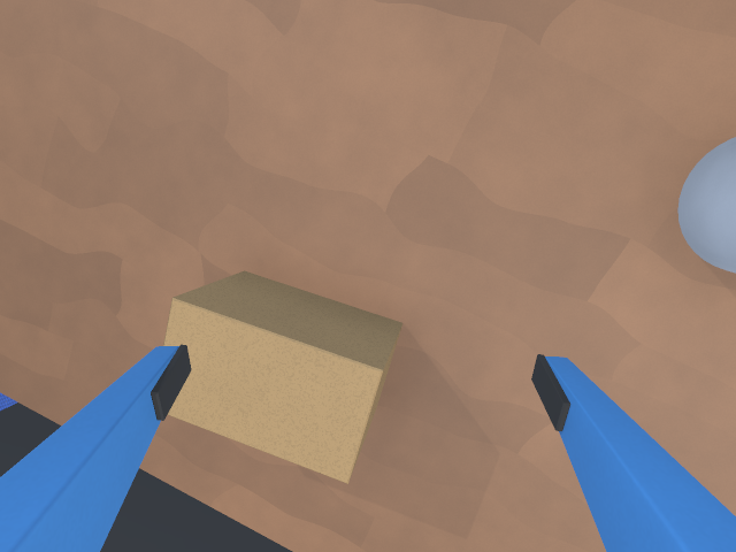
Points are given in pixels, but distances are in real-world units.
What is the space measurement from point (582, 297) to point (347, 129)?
6.58 inches

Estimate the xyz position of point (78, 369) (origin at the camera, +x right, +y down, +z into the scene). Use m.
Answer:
(-0.214, 0.069, 0.339)

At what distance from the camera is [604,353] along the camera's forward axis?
0.266 metres

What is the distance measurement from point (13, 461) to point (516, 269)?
819 mm

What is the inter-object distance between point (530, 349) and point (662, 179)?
116 mm

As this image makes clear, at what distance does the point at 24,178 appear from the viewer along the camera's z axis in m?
0.319

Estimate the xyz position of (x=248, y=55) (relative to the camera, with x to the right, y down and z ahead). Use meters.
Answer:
(-0.071, -0.132, 0.274)

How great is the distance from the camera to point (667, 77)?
0.772ft

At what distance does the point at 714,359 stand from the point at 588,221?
0.342 feet

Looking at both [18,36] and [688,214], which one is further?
[18,36]

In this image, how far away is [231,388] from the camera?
22.5 cm

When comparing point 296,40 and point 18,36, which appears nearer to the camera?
point 296,40

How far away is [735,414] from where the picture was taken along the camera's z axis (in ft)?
0.847

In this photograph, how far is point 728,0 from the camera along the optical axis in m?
0.225

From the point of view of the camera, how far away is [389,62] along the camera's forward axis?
0.852ft

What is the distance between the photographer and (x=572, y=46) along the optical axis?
0.791ft

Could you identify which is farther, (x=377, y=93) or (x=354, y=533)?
(x=354, y=533)
